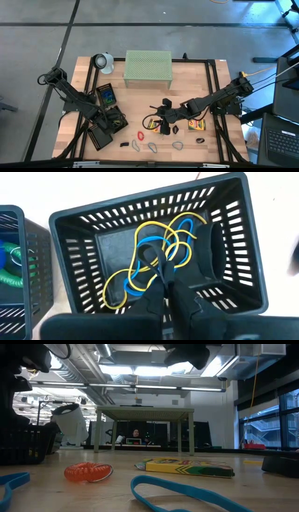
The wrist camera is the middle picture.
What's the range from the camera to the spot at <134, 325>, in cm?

The spot at <134, 325> sits about 3.5 cm away.

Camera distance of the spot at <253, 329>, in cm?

It's roughly 3.5 cm from the lens.

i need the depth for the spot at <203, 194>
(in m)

That's 0.130 m.

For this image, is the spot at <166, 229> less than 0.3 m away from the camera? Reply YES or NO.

YES.

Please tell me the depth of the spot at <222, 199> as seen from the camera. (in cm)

Depth: 13.6 cm.

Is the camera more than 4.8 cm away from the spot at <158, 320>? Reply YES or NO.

NO.

